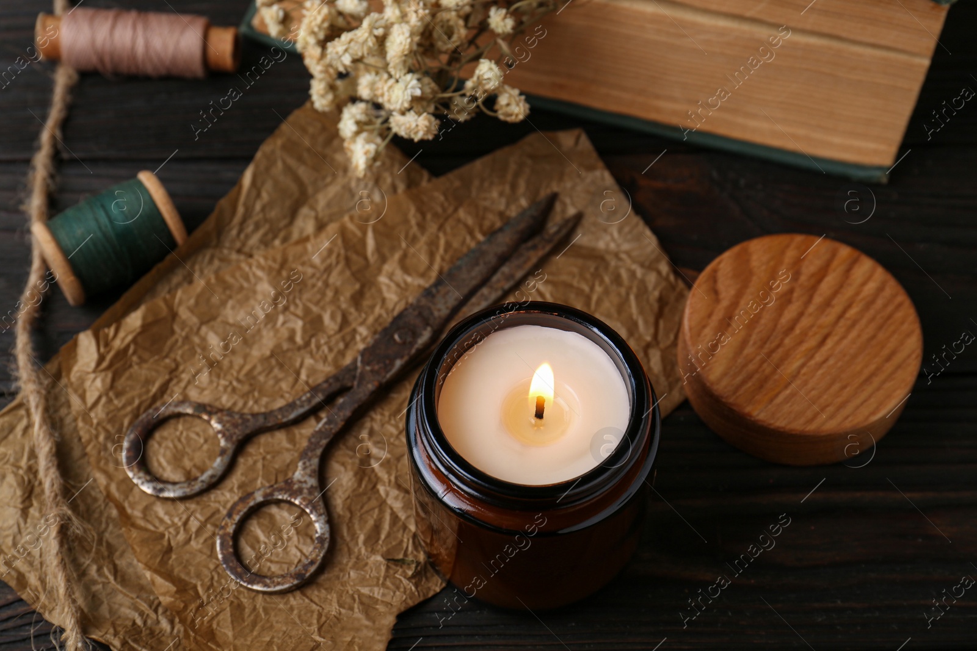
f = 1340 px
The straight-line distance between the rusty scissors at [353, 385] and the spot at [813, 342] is 14.8 cm.
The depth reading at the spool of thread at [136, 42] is 49.8 cm.
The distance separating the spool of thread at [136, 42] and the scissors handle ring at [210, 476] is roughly 17.9 cm.
